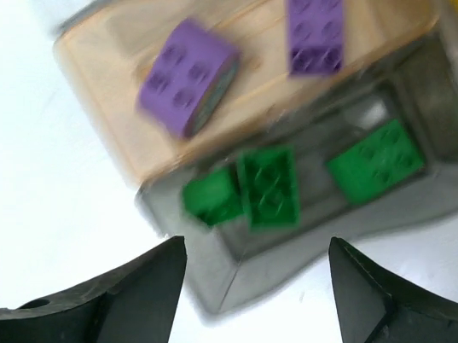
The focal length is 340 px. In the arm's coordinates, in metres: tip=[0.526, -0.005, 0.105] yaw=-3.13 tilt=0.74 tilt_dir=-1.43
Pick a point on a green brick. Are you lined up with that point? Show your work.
Green brick: pixel (385, 158)
Where the gripper would land if lowered straight down: (271, 221)
Offset right in the picture ≈ 0.066 m
Offset up in the picture ≈ 0.038 m
Picture right, in the arm's axes = (cos(yaw), sin(yaw)) = (cos(-3.13), sin(-3.13)) = (-1.000, -0.012)
Picture up, in the arm's axes = (-sin(yaw), cos(yaw)) = (0.012, -1.000)
Move = offset right · picture right + offset up · picture up = 0.066 · (-1.000, -0.012) + 0.038 · (0.012, -1.000) = (-0.066, -0.039) m
New position = tip + move = (0.526, -0.005) + (-0.066, -0.039) = (0.460, -0.044) m
Distance to move = √((-0.066)² + (-0.039)²) = 0.077 m
Lined up (within 0.02 m)? 0.077 ≥ 0.02, so no
